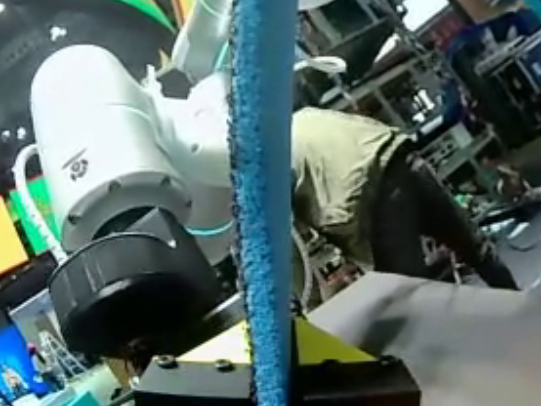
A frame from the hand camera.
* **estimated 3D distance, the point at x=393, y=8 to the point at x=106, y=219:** 269 centimetres
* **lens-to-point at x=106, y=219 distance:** 24 centimetres
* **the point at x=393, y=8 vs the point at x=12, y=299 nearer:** the point at x=393, y=8
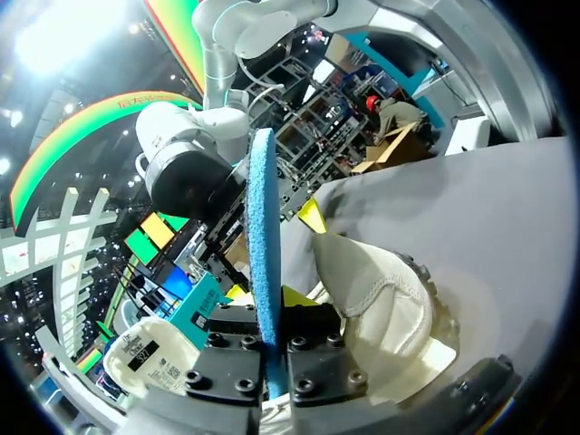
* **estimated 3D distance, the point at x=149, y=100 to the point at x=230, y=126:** 490 centimetres
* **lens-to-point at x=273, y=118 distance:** 239 centimetres
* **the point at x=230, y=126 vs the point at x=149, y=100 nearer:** the point at x=230, y=126
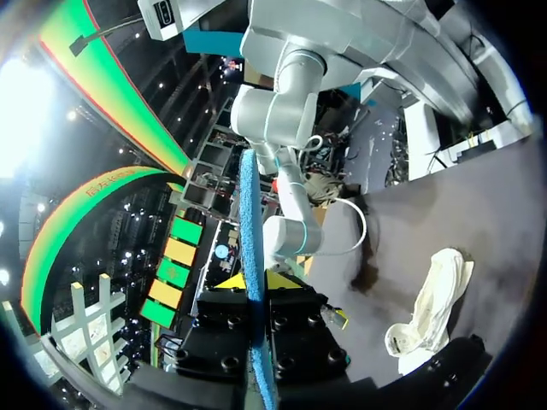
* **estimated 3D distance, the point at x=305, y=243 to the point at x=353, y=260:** 31 centimetres
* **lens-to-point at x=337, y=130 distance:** 329 centimetres
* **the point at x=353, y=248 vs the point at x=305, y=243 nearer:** the point at x=305, y=243
